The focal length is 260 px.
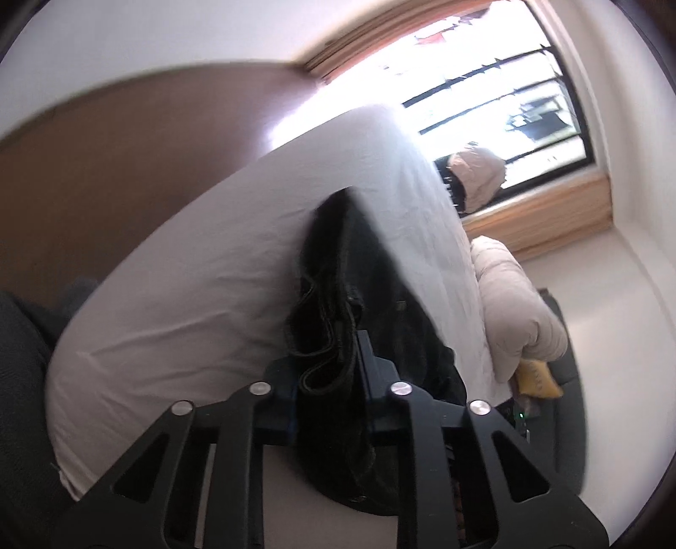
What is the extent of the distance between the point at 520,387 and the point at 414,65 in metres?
2.827

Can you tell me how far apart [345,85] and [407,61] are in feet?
2.260

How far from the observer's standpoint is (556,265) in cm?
195.8

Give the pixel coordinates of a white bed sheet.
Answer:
(190, 295)

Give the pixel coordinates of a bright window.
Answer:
(507, 105)

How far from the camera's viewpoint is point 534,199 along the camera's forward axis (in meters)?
1.877

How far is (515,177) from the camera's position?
209.0 cm

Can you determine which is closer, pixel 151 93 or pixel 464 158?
pixel 151 93

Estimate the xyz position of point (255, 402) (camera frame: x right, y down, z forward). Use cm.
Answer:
(-2.3, 3.8, 6.9)

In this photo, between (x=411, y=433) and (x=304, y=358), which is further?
(x=304, y=358)

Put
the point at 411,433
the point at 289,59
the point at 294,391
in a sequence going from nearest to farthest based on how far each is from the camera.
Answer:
1. the point at 411,433
2. the point at 294,391
3. the point at 289,59

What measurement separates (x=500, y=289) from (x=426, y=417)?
4.686 feet

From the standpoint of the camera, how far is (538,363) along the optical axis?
49.68 inches

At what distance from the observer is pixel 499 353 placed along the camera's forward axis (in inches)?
43.38

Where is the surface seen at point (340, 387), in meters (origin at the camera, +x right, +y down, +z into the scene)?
(0.003, 0.040, 0.086)

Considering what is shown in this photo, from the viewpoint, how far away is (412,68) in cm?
183.3

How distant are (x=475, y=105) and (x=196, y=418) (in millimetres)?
2824

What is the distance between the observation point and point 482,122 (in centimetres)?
192.8

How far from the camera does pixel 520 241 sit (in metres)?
2.177

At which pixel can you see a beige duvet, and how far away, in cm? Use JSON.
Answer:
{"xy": [515, 304], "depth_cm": 108.1}
